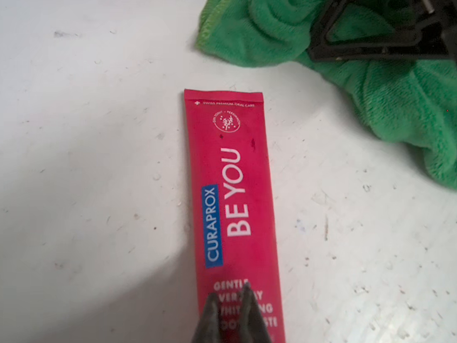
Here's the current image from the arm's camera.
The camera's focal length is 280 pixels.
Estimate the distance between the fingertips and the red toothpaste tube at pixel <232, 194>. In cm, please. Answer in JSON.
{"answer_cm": 4.0}
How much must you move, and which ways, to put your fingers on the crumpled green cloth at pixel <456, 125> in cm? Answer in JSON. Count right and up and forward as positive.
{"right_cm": 11.1, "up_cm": 3.5, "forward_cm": 6.2}
